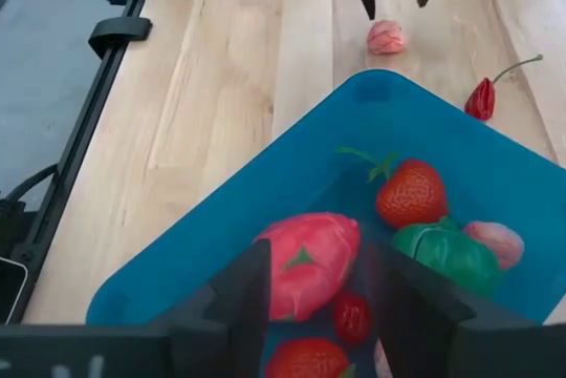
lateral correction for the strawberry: Right.
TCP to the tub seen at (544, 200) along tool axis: 4 cm.
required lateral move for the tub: Right.
